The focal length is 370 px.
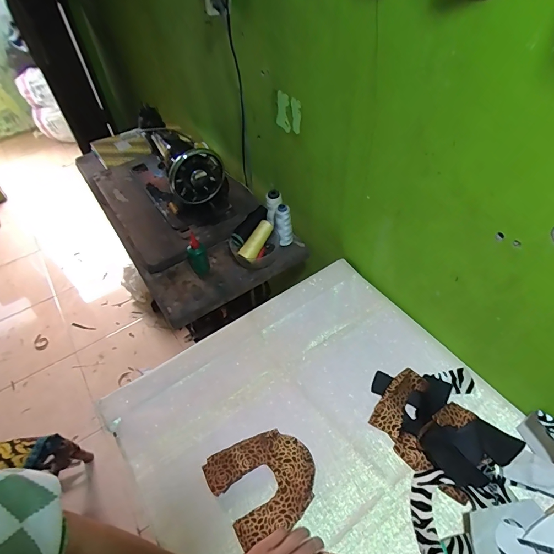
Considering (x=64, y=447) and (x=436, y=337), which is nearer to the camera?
(x=436, y=337)

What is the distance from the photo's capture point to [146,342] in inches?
65.98

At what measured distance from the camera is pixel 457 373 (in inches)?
27.36

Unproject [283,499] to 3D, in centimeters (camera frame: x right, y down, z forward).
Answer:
(1.0, 34.6, 57.2)

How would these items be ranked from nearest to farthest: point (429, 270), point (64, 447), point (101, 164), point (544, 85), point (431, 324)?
point (544, 85)
point (429, 270)
point (431, 324)
point (64, 447)
point (101, 164)

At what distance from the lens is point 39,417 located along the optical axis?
4.688ft

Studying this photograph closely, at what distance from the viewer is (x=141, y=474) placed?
0.63 m

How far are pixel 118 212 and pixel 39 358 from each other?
998 millimetres

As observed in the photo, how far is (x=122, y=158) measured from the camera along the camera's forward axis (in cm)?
125.2

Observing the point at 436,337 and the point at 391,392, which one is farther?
the point at 436,337

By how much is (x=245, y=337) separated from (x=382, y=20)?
594 mm

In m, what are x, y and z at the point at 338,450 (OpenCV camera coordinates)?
(0.106, 0.296, 0.628)

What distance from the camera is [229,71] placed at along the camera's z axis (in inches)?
44.87

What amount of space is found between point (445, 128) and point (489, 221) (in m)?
0.15

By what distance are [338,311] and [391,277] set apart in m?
0.13

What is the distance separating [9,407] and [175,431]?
4.067 feet

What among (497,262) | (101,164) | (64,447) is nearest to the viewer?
(497,262)

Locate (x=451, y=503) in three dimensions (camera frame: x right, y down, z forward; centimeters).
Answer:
(26.8, 34.7, 56.6)

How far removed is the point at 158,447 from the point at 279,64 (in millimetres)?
793

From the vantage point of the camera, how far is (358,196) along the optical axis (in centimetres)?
75.2

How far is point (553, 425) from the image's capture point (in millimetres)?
572

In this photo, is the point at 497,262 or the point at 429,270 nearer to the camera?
the point at 497,262

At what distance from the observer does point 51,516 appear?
30.0cm
